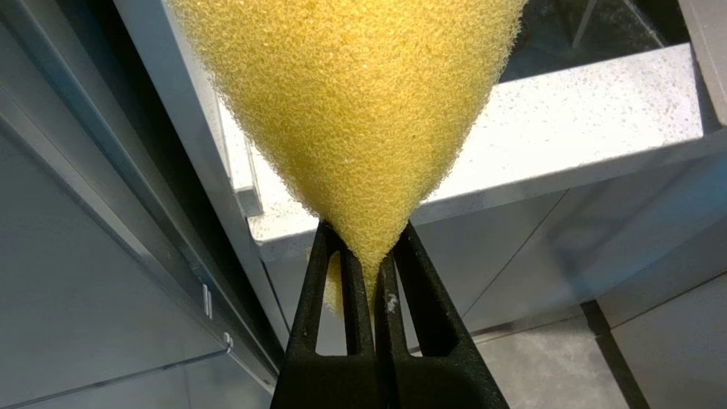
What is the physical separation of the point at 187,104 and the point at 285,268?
211mm

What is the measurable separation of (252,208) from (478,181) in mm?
181

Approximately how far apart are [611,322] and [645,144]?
747 millimetres

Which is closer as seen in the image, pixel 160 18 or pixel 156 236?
pixel 160 18

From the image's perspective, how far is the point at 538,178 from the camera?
0.403m

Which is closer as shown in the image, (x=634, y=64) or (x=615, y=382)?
(x=634, y=64)

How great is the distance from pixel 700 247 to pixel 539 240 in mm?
380

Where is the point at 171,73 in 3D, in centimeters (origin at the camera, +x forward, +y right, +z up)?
(21.3, -8.7, 5.9)

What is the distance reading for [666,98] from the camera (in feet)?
1.466

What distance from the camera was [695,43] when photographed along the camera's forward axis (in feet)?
1.579

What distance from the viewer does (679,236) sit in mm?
735

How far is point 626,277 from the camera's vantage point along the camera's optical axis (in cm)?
92.2

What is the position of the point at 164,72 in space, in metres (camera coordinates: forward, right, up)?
(0.211, -0.089, 0.059)

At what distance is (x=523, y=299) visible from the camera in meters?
0.852

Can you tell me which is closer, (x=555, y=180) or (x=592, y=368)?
(x=555, y=180)

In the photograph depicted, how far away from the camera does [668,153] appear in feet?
1.423

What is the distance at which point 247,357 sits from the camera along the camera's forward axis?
45.0cm

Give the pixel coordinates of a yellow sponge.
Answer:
(345, 75)
